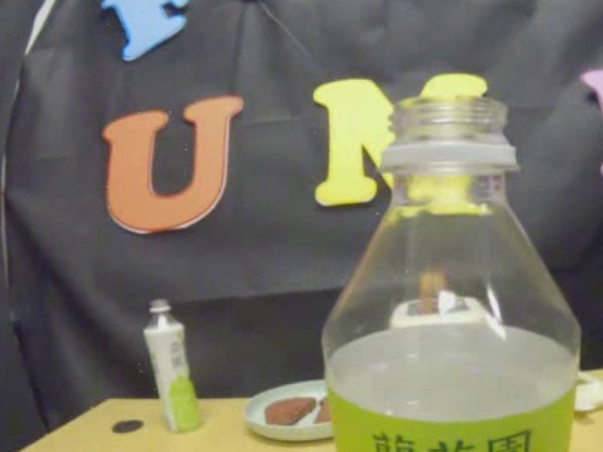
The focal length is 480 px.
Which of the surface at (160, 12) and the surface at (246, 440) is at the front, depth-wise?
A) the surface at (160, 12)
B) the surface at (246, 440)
B) the surface at (246, 440)
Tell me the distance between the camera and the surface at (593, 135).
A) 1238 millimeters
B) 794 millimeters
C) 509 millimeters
B) 794 millimeters
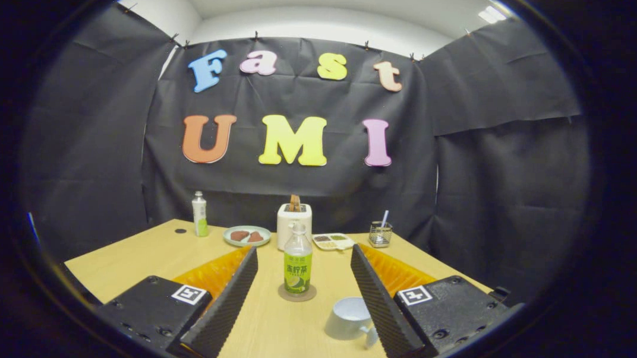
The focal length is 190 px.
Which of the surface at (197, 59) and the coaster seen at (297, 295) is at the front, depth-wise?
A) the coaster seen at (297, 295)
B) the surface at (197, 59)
A) the coaster seen at (297, 295)
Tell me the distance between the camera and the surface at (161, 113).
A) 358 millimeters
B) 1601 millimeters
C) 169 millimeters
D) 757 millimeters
D) 757 millimeters
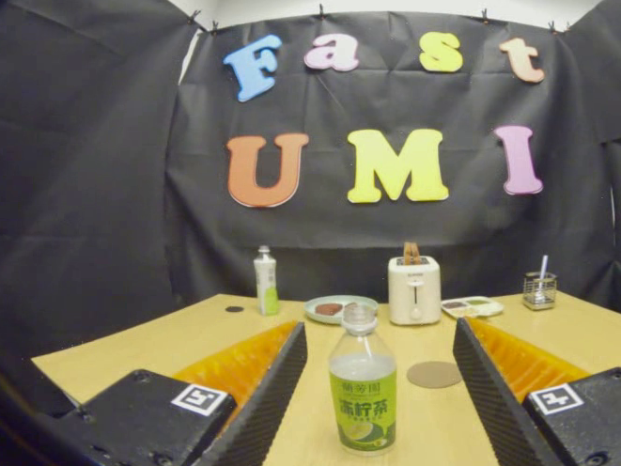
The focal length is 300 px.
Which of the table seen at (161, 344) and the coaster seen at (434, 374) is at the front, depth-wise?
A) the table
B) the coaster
B) the coaster
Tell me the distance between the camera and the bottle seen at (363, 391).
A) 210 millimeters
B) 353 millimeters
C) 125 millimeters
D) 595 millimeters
A) 210 millimeters
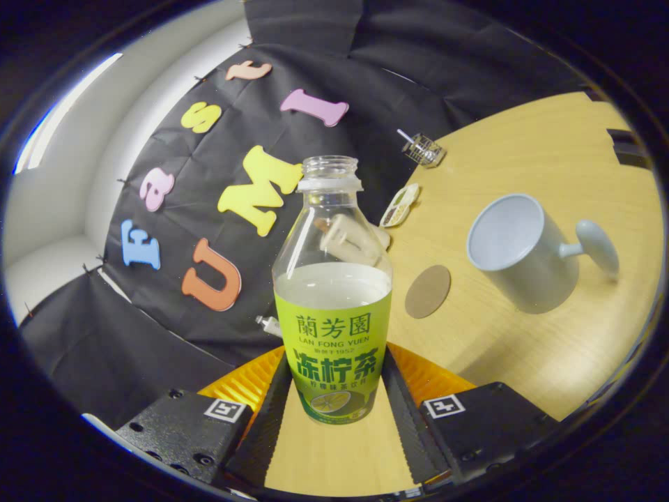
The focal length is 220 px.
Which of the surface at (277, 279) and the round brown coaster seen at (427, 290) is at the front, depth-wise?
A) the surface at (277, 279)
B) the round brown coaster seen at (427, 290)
A) the surface at (277, 279)
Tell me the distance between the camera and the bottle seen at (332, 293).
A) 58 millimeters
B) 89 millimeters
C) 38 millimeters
B) 89 millimeters
